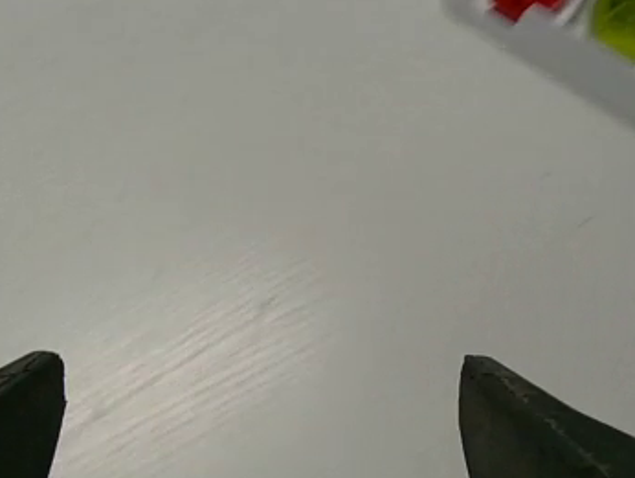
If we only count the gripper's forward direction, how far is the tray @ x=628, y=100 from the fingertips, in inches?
11.5 inches from the fingertips.

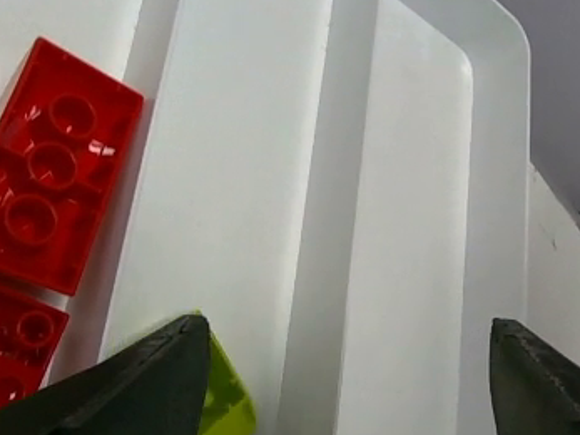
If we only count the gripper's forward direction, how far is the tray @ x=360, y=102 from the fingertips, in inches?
5.1 inches from the fingertips.

